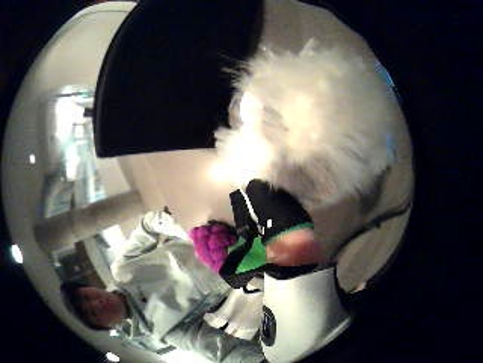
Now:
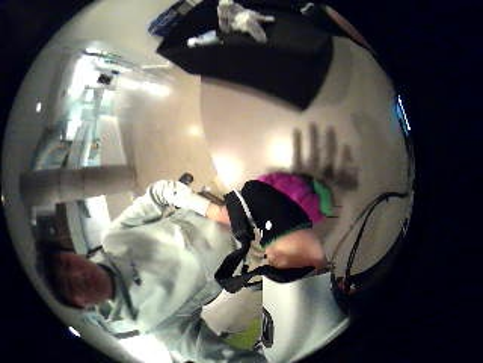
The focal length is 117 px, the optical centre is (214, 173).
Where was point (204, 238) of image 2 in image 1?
[194, 258]
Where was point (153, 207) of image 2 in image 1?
[147, 238]
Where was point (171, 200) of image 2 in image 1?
[159, 230]
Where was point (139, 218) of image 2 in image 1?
[138, 249]
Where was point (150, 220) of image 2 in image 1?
[146, 249]
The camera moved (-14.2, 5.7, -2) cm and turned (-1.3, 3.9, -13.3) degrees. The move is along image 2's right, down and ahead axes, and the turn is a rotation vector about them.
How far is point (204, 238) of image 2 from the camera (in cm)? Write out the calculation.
Same point in image 1: (194, 258)
Lens distortion: too large to triangulate
Estimated depth ~ 37.9 cm
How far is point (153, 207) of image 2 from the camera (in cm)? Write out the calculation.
Same point in image 1: (147, 238)
Lens distortion: too large to triangulate
Estimated depth ~ 41.3 cm
